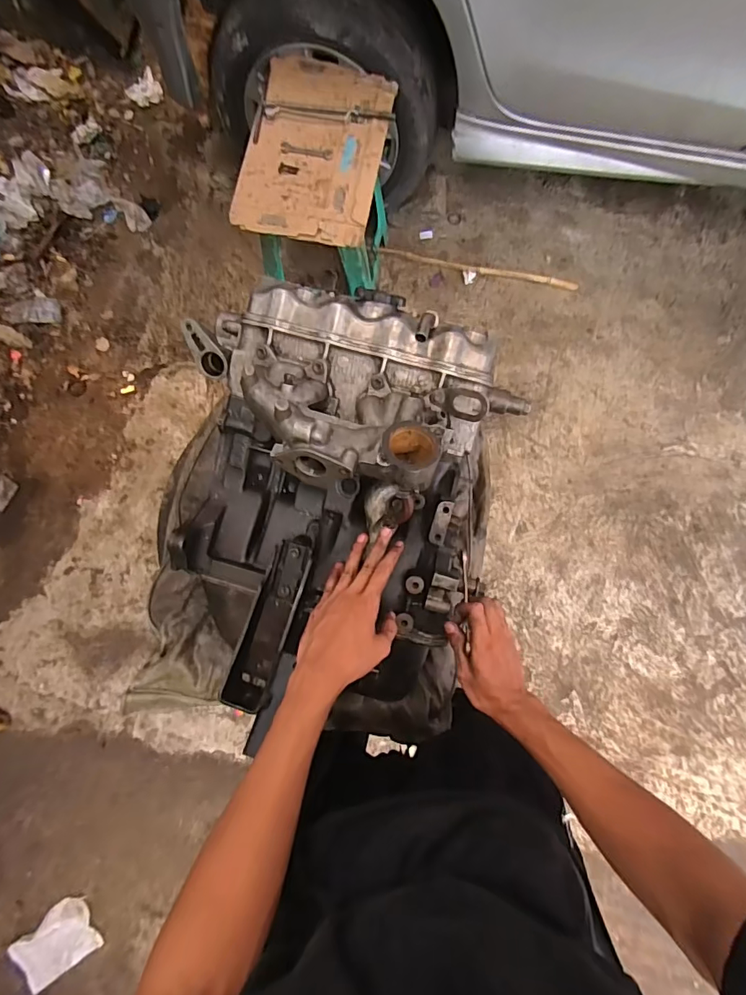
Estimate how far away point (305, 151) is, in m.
1.042
